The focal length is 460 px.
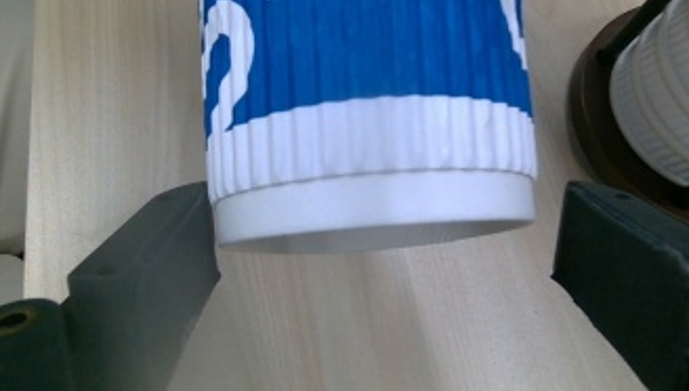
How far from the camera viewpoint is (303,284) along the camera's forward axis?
0.174 meters

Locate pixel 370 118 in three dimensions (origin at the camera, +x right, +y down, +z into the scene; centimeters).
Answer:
(0.4, -1.0, 6.1)

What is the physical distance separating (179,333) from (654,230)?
82mm

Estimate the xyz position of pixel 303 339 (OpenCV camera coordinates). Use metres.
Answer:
(-0.015, 0.052, 0.169)

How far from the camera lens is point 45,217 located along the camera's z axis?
18.1 centimetres

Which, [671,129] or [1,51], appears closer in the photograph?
[671,129]

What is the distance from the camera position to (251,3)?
0.215 feet

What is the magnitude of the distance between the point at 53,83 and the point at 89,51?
21 millimetres

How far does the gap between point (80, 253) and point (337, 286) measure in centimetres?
10.0

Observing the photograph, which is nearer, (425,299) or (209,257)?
(209,257)

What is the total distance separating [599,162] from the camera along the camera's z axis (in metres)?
0.181

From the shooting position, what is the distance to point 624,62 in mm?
179

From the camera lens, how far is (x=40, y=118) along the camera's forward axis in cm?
19.3

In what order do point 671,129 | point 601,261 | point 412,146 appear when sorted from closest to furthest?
point 412,146 → point 601,261 → point 671,129

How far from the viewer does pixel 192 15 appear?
210 millimetres

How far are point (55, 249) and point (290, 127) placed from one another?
6.25 inches

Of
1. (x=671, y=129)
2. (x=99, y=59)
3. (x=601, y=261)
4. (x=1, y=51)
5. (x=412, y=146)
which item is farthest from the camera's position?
(x=1, y=51)

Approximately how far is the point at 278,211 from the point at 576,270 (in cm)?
6.4

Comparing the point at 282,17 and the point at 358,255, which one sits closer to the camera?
the point at 282,17

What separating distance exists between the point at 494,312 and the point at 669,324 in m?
0.106

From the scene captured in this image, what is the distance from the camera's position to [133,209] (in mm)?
182

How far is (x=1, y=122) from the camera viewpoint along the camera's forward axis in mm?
285

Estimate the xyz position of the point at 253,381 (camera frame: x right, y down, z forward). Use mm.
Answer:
(-32, 66, 165)
